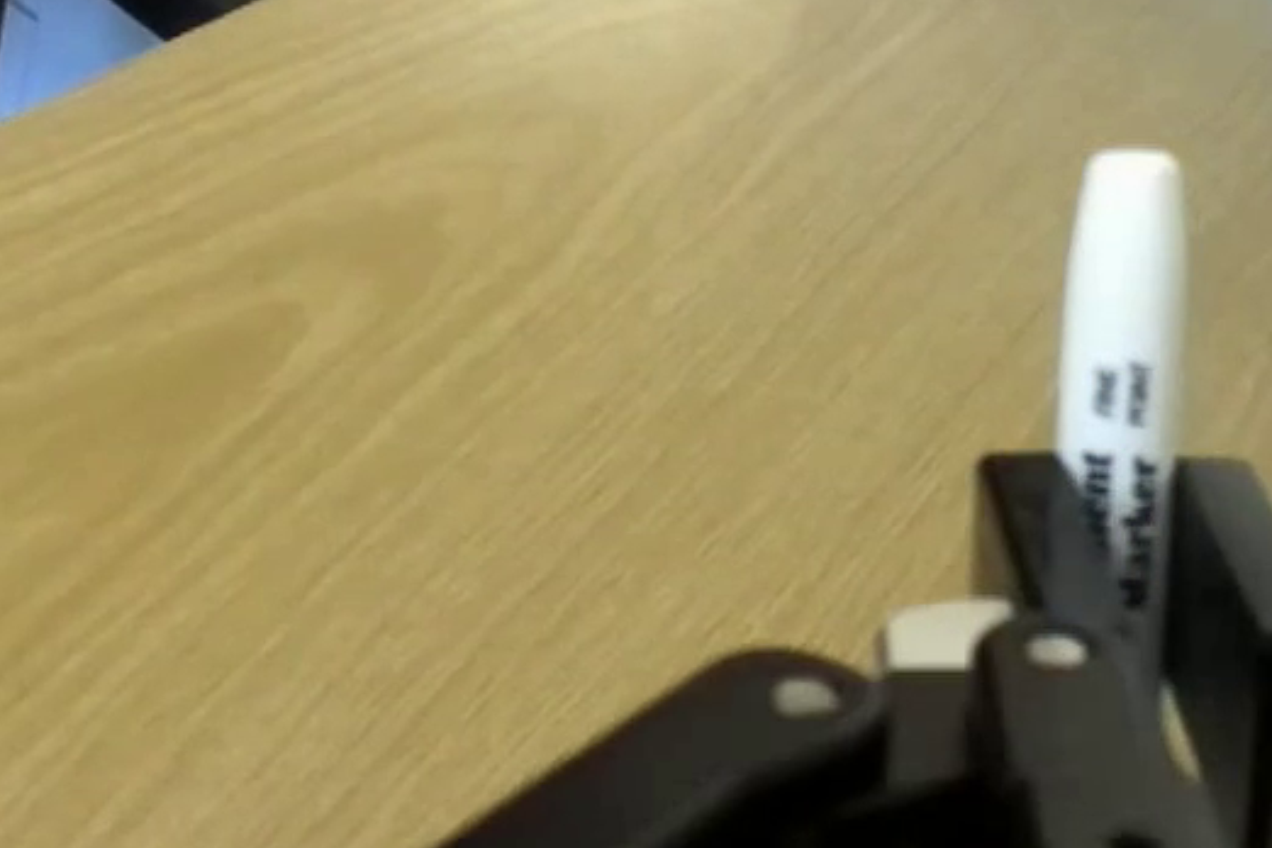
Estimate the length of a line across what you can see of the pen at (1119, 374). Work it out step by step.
Actual size ≈ 1.1 cm
Edges: (1057, 370), (1179, 378)
Size in pixels = √((1179 − 1057)² + (378 − 370)²) = 122 px
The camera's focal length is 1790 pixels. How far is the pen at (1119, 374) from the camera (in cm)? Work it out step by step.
Depth = focal length × actual size / size in pixels = 1790 × 1.1 / 122 = 16.1 cm
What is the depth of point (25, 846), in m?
0.34
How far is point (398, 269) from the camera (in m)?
0.48
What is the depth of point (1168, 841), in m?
0.10
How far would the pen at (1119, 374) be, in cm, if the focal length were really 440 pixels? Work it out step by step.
Depth = focal length × actual size / size in pixels = 440 × 1.1 / 122 = 4.0 cm
